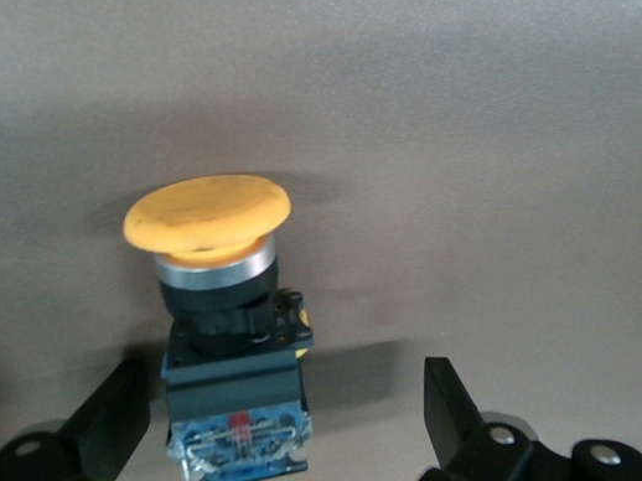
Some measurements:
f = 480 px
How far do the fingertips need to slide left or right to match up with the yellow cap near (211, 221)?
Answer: Left: 13 millimetres
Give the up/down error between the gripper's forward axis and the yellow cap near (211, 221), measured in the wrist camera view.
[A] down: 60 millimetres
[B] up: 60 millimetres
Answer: [B]
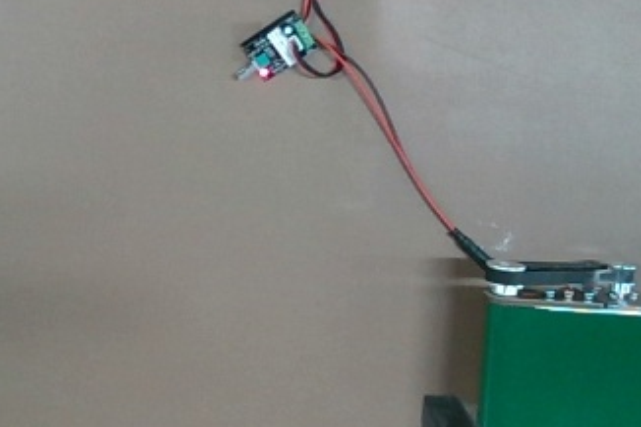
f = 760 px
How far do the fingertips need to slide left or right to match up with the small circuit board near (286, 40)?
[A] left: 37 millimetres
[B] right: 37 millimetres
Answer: [B]
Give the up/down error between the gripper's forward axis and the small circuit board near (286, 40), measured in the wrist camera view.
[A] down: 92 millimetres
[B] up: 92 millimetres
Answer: [B]
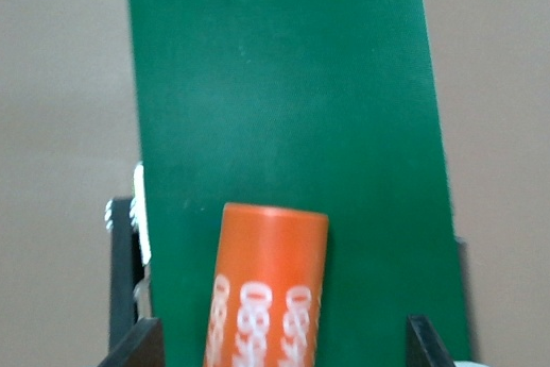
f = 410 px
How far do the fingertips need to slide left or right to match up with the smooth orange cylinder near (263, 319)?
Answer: Left: 10 millimetres
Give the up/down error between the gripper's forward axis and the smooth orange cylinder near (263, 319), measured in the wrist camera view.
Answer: Up: 2 millimetres
